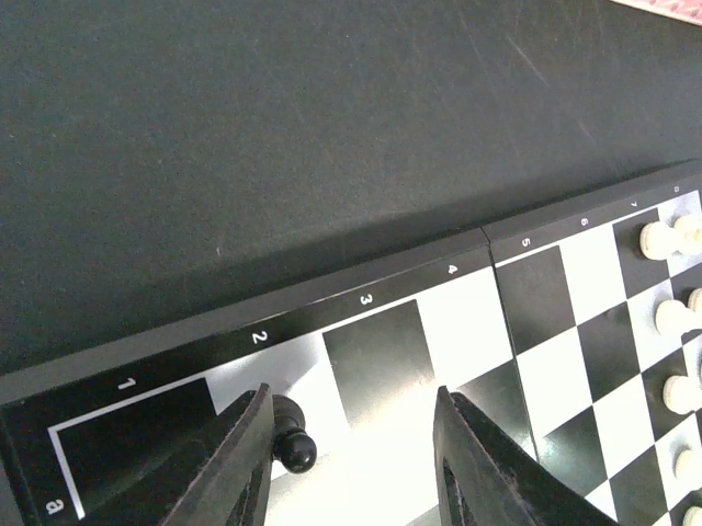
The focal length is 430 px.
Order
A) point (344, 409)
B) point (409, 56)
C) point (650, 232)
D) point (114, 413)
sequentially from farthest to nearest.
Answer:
point (650, 232), point (409, 56), point (344, 409), point (114, 413)

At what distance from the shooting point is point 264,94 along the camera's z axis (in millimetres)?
127

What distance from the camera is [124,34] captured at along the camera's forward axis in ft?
0.366

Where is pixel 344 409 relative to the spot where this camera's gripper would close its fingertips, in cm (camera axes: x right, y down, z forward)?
(-0.3, 0.6, 2.3)

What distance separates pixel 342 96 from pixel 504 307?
0.285ft

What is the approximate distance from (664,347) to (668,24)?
0.162 m

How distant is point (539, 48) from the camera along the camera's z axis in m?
0.175

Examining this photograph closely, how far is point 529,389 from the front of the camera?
148 mm

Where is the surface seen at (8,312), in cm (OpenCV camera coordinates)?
(-8.1, 1.1, 10.0)

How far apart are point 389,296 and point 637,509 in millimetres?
145

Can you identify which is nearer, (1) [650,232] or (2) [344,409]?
(2) [344,409]

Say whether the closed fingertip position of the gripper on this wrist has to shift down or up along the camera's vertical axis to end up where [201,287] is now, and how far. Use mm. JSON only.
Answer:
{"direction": "up", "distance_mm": 27}

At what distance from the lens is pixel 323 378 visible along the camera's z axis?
0.116 meters

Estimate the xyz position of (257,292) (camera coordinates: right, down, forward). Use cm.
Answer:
(-2.8, 0.8, 12.5)

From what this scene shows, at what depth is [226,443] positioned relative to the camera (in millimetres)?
66

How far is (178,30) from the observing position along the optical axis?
0.117 meters

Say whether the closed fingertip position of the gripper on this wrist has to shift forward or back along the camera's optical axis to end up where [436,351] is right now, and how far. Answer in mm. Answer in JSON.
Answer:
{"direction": "forward", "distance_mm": 36}

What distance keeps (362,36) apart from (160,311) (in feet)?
0.350

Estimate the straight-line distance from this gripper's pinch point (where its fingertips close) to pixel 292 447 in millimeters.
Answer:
16

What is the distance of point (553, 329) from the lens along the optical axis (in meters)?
0.153

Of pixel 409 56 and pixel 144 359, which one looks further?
pixel 409 56

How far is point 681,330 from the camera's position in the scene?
17.6 centimetres

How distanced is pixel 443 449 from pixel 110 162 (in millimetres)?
105

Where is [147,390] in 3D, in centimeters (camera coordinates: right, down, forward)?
(-4.7, 2.9, 9.8)

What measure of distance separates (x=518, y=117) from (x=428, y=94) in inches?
1.69

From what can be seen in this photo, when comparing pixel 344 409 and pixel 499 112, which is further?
pixel 499 112

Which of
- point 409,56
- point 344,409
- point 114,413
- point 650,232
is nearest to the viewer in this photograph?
point 114,413
